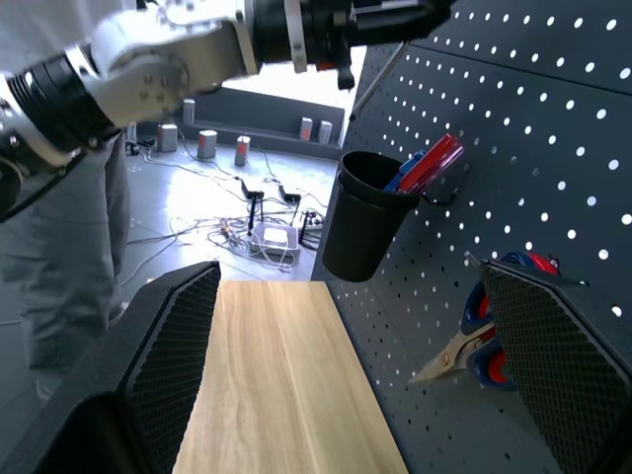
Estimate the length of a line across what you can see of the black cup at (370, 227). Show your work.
Actual size: about 12.3 cm
Endpoints: (361, 280), (383, 156)
Size in pixels = sqrt((383 - 361)^2 + (280 - 156)^2) = 126 px
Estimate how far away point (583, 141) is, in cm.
23.1
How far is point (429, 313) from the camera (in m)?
0.382
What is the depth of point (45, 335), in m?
0.913
